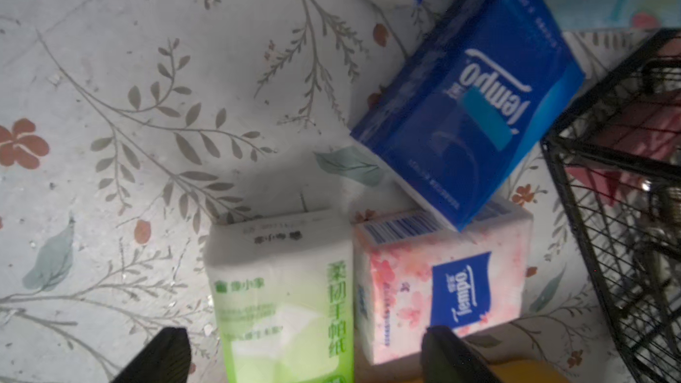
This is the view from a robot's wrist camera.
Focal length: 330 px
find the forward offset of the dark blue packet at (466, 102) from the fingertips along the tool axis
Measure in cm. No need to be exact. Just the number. 4
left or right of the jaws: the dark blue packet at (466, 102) right
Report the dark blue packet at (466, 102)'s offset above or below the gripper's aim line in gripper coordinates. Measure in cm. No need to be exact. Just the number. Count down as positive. -5
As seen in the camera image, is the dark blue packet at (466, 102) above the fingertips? yes
